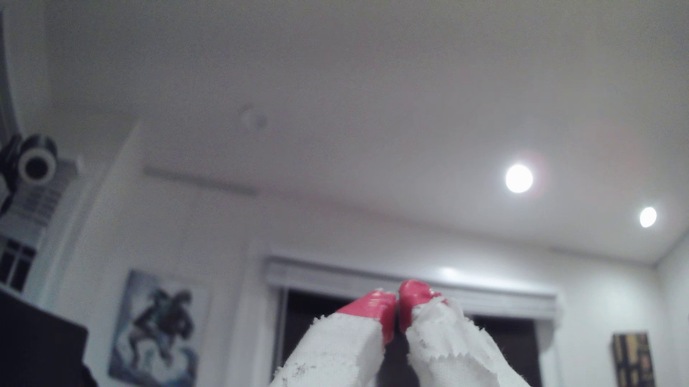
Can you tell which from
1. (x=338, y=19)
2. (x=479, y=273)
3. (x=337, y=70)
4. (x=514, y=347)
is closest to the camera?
(x=338, y=19)

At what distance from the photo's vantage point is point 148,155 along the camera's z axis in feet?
9.213

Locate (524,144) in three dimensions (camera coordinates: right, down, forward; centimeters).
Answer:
(93.6, -34.1, 240.1)

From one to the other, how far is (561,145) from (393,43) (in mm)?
1159

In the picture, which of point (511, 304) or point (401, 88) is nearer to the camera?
point (401, 88)

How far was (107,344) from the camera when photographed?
83.85 inches

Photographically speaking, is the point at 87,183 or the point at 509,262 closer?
the point at 87,183

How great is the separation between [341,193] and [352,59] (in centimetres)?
101.1

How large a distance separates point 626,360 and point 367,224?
2241 mm

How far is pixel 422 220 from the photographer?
3.002m

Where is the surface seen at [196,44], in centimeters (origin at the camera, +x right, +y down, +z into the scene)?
(-90.2, -86.7, 211.7)

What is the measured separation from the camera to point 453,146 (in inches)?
97.99

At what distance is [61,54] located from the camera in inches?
83.72

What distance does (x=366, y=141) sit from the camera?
100.00 inches

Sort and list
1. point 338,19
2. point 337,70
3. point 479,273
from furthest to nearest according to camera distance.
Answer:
point 479,273 > point 337,70 > point 338,19

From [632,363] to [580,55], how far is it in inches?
88.83

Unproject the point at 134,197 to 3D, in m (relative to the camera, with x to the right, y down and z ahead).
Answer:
(-1.645, -0.041, 2.818)

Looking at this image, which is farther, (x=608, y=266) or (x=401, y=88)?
(x=608, y=266)

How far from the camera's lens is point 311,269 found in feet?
8.593

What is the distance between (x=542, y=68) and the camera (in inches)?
79.13

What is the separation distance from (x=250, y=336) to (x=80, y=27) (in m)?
2.220

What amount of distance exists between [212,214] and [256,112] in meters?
0.815

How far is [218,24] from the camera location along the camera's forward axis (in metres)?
2.020
